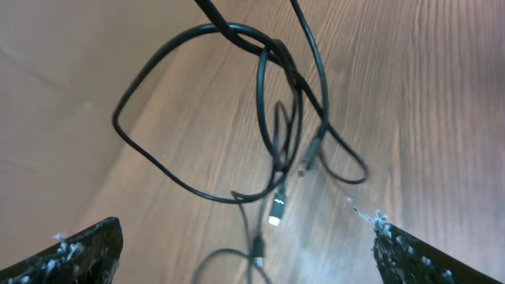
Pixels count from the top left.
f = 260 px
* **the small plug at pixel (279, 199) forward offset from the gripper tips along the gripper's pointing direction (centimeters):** 23.1
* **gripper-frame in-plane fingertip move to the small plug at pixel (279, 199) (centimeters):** 3.9 to the right / 17.0 down
